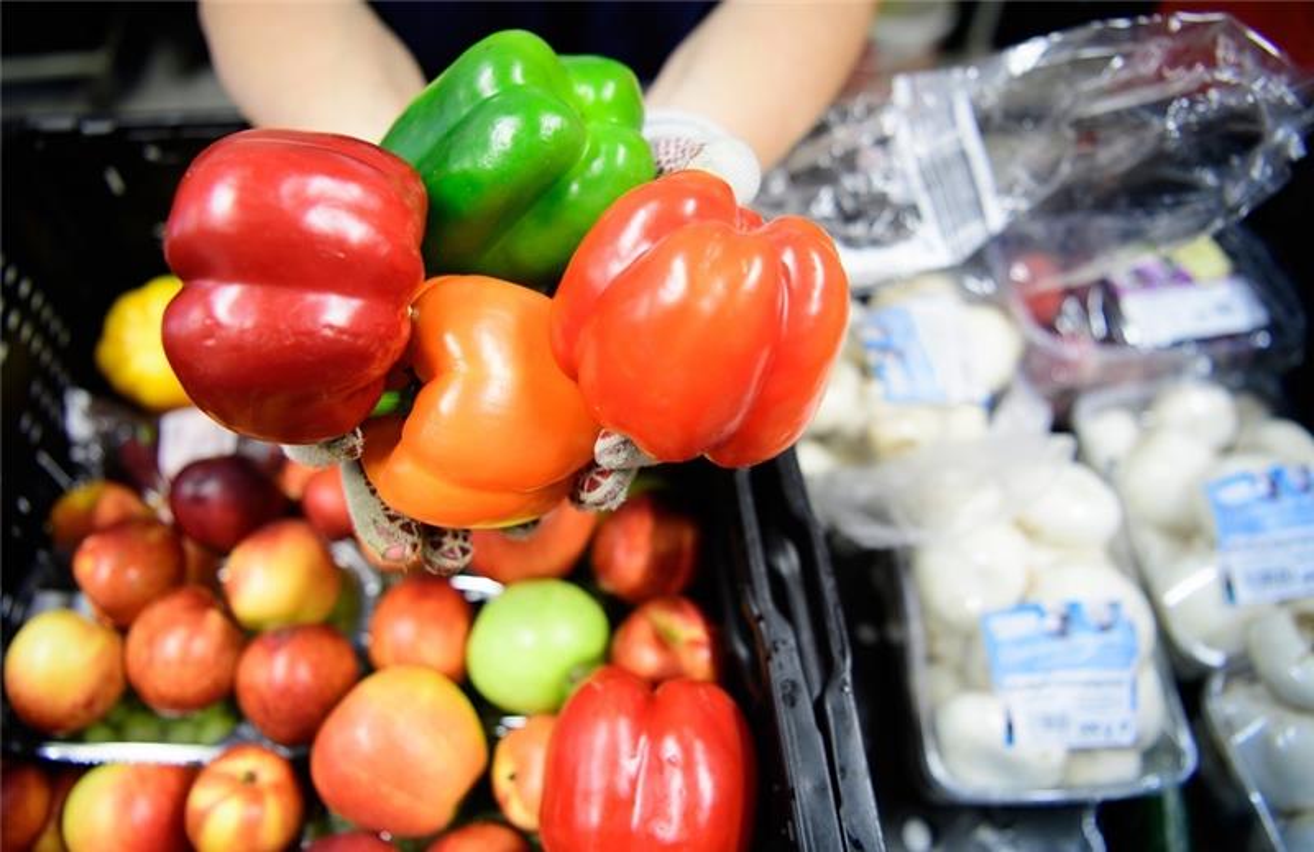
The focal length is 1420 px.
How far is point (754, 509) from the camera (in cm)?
59.3
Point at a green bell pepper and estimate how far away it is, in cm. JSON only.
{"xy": [521, 155], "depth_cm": 46.8}
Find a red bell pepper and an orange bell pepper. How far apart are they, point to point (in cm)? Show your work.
Red bell pepper: pixel (293, 281), depth ≈ 42.1 cm
Orange bell pepper: pixel (480, 411), depth ≈ 44.7 cm
Gap across the image ≈ 6.5 cm
Depth gap = 44.7 − 42.1 = 2.6 cm
Distance = √(gap across the image² + depth gap²) = √(6.5² + 2.6²) = 7.0 cm
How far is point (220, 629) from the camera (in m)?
0.627
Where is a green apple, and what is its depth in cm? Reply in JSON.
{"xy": [536, 644], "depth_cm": 59.8}
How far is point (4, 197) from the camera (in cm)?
73.8
